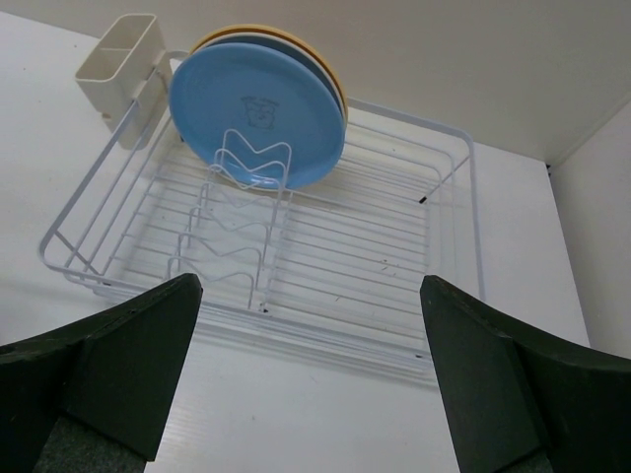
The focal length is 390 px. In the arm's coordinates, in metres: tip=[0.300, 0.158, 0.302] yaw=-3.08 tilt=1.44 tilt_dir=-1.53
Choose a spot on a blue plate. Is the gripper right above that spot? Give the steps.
Blue plate: at (250, 89)
Going straight down, the gripper lands at: (269, 405)
Gap right in the image ≈ -0.052 m
Gap up in the image ≈ 0.290 m
Image right, in the arm's axes = (cos(yaw), sin(yaw)) = (cos(-3.08), sin(-3.08)) = (-0.998, -0.062)
Image up, in the arm's axes = (-sin(yaw), cos(yaw)) = (0.062, -0.998)
Move = gap right × image right + gap up × image up = -0.052 × (-0.998, -0.062) + 0.290 × (0.062, -0.998) = (0.070, -0.286) m
New position = tip + move = (0.300, 0.158) + (0.070, -0.286) = (0.370, -0.128) m
Distance to move = √(0.070² + (-0.286)²) = 0.294 m
Lined up (within 0.02 m)? 0.294 ≥ 0.02, so no
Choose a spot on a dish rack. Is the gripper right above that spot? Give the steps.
Dish rack: at (312, 270)
Going straight down, the gripper lands at: (269, 405)
Gap right in the image ≈ 0.040 m
Gap up in the image ≈ 0.158 m
Image right, in the arm's axes = (cos(yaw), sin(yaw)) = (cos(-3.08), sin(-3.08)) = (-0.998, -0.062)
Image up, in the arm's axes = (-sin(yaw), cos(yaw)) = (0.062, -0.998)
Move = gap right × image right + gap up × image up = 0.040 × (-0.998, -0.062) + 0.158 × (0.062, -0.998) = (-0.030, -0.160) m
New position = tip + move = (0.300, 0.158) + (-0.030, -0.160) = (0.270, -0.002) m
Distance to move = √((-0.030)² + (-0.160)²) = 0.163 m
Lined up (within 0.02 m)? 0.163 ≥ 0.02, so no
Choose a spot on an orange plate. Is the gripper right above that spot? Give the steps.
Orange plate: at (238, 29)
Going straight down, the gripper lands at: (269, 405)
Gap right in the image ≈ -0.068 m
Gap up in the image ≈ 0.313 m
Image right, in the arm's axes = (cos(yaw), sin(yaw)) = (cos(-3.08), sin(-3.08)) = (-0.998, -0.062)
Image up, in the arm's axes = (-sin(yaw), cos(yaw)) = (0.062, -0.998)
Move = gap right × image right + gap up × image up = -0.068 × (-0.998, -0.062) + 0.313 × (0.062, -0.998) = (0.087, -0.308) m
New position = tip + move = (0.300, 0.158) + (0.087, -0.308) = (0.387, -0.150) m
Distance to move = √(0.087² + (-0.308)²) = 0.320 m
Lined up (within 0.02 m)? 0.320 ≥ 0.02, so no
